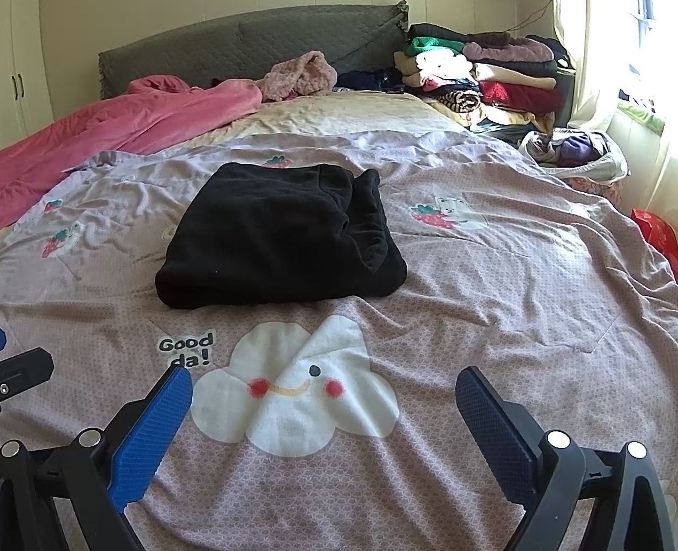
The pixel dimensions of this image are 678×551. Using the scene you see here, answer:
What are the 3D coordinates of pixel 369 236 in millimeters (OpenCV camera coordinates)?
(26, -33, 278)

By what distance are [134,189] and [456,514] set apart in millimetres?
628

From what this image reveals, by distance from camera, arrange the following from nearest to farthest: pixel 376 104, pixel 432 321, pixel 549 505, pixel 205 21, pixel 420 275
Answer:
pixel 549 505
pixel 432 321
pixel 420 275
pixel 376 104
pixel 205 21

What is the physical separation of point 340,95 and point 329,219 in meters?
1.492

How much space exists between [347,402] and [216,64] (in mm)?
2237

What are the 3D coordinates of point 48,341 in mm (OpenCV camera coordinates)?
(-281, 64, 220)

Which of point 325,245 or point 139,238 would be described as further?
point 139,238

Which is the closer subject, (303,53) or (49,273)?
(49,273)

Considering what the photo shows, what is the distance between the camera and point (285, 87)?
4.818 ft

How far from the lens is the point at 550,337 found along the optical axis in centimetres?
21.3

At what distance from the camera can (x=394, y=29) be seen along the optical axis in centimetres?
164.7

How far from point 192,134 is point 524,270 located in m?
1.033

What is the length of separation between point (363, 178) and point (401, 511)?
0.327m

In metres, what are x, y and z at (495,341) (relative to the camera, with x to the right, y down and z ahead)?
(0.112, 0.046, 0.211)

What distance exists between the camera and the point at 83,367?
20.4cm

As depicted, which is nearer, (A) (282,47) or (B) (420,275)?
(B) (420,275)

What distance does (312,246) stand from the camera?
24.9 cm

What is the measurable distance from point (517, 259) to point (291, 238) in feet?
0.732

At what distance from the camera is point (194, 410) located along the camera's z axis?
0.617ft

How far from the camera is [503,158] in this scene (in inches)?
21.85

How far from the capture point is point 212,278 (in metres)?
0.241

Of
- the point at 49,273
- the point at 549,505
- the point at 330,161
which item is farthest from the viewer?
the point at 330,161

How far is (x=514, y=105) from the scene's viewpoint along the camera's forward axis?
54.44 inches
